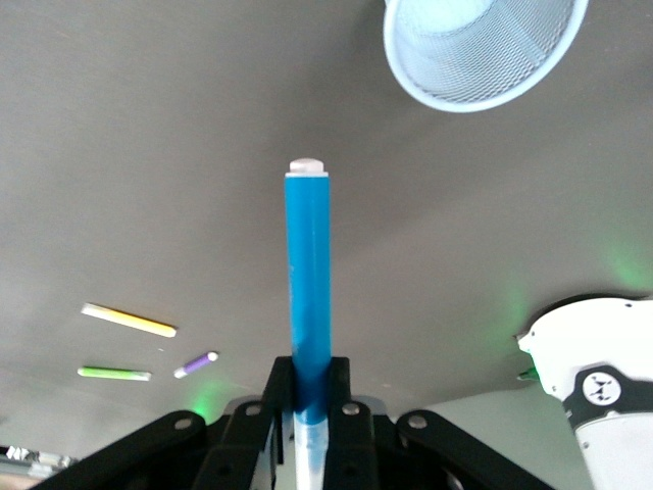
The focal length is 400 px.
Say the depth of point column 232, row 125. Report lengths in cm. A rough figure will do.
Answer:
34 cm
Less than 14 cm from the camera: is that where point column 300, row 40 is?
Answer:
no
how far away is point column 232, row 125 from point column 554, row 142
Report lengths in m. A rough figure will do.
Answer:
0.28 m
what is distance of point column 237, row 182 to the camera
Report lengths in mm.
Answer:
386 mm
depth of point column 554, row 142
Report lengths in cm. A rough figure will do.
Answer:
34 cm
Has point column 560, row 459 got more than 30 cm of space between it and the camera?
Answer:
yes
